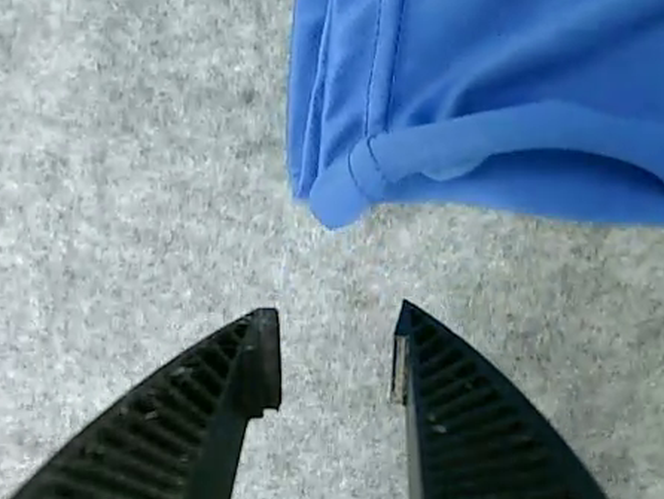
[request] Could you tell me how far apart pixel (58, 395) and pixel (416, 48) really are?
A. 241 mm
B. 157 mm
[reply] B
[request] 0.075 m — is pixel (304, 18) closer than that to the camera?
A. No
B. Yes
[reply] A
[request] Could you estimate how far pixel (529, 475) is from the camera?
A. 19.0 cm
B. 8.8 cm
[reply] B
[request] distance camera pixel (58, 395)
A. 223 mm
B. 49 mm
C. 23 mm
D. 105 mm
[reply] A
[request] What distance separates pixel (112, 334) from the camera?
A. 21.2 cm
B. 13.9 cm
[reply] A
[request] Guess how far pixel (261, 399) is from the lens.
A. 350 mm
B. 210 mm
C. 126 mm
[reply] C
